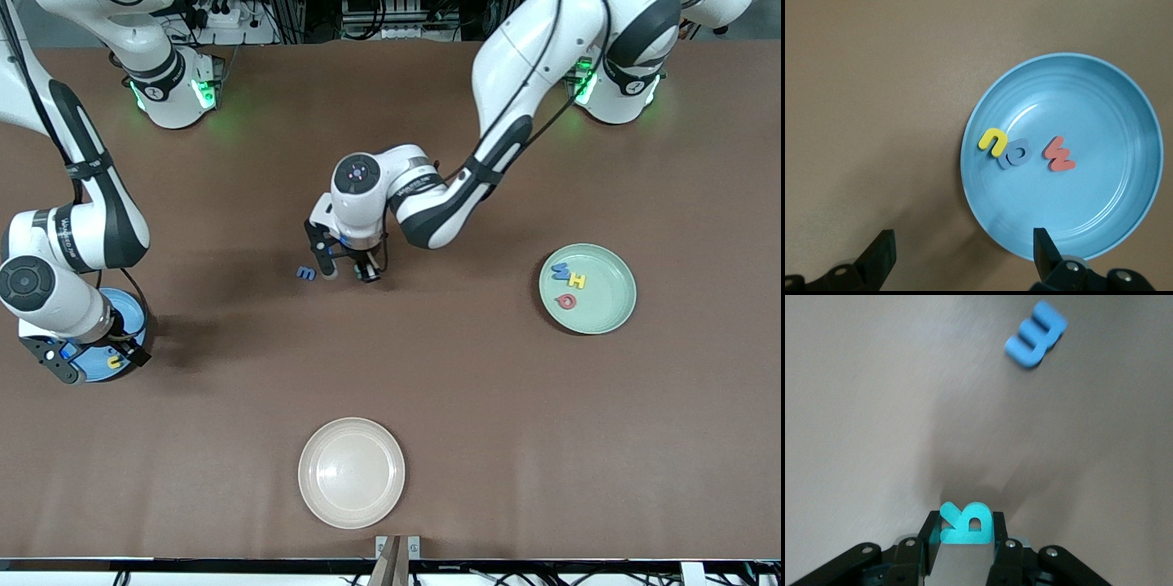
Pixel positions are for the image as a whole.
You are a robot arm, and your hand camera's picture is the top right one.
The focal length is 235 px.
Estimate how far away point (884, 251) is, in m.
0.132
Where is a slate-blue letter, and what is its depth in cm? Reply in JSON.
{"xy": [1015, 154], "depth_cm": 22.8}
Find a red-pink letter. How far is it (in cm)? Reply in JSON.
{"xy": [1059, 155], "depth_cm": 22.9}
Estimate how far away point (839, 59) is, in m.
0.211
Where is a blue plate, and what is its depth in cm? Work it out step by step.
Position in the image: (1124, 200)
Opposite edges: (1061, 53), (1062, 253)
Apparent size = sqrt((1062 - 1061)^2 + (253 - 53)^2) = 200 px
Physical size ≈ 19.0 cm
Depth = focal length * physical size / apparent size = 235 * 19.0 / 200 = 22.3 cm
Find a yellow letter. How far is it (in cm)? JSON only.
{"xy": [996, 133], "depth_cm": 21.6}
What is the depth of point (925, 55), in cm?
21.9
